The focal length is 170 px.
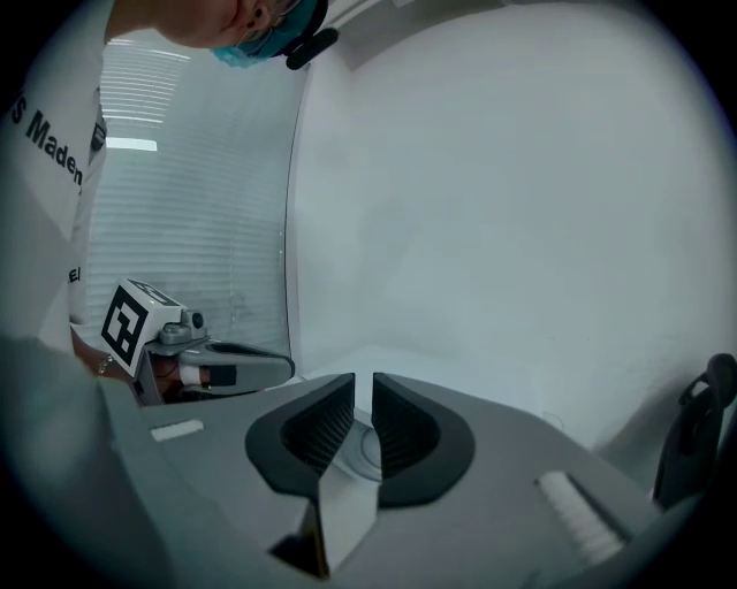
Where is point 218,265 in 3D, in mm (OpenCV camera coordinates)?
(-425, -73, 399)

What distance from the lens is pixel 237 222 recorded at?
1.404 ft

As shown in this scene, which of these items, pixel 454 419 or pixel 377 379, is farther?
pixel 377 379

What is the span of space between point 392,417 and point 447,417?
34 mm

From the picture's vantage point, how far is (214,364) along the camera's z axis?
3.93 inches

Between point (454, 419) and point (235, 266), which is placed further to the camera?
point (235, 266)

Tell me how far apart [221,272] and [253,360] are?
1.467 ft

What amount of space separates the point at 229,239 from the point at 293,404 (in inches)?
21.67

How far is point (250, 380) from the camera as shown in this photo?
0.117 meters

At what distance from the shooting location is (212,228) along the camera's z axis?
375 millimetres

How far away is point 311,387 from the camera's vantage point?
82 millimetres

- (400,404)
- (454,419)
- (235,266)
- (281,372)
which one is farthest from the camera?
(235,266)

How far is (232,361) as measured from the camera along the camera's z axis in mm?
108

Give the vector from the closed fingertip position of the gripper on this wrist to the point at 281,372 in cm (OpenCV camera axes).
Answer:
(-7.1, 2.0, 3.2)

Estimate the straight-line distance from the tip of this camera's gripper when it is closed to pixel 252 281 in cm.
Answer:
52.1

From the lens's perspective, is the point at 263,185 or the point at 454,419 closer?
the point at 454,419

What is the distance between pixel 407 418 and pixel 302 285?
0.595 meters

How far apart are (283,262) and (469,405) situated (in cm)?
61.4

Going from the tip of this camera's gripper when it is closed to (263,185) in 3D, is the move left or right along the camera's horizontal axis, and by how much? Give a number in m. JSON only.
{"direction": "left", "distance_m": 0.339}

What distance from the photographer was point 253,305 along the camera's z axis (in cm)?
48.7

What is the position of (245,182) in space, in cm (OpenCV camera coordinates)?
(-38.4, -34.1, 42.4)

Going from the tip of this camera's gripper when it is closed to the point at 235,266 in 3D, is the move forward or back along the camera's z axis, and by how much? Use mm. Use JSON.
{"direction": "forward", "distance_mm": 330}

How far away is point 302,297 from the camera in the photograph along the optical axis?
60.4 cm

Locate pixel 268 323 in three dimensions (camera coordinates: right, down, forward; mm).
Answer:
(-331, 108, 525)

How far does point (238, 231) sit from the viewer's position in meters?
0.434

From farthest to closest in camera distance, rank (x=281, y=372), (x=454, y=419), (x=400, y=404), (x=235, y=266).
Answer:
1. (x=235, y=266)
2. (x=281, y=372)
3. (x=400, y=404)
4. (x=454, y=419)

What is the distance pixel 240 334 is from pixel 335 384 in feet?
1.736
